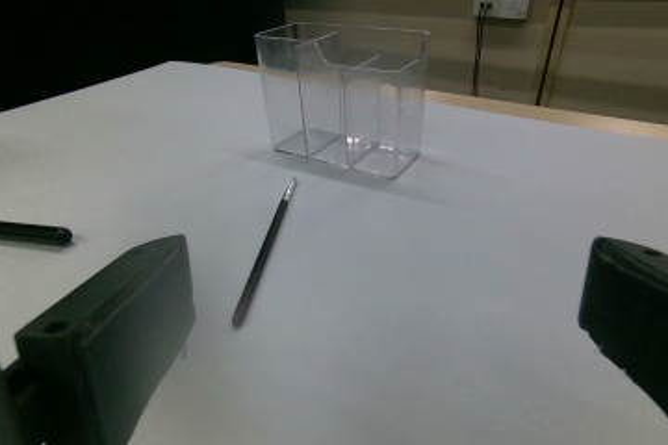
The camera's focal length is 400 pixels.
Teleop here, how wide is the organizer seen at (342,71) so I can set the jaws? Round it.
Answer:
About 13cm
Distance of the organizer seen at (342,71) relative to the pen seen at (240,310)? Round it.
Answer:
About 18cm
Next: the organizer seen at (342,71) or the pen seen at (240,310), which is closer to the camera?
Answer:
The pen
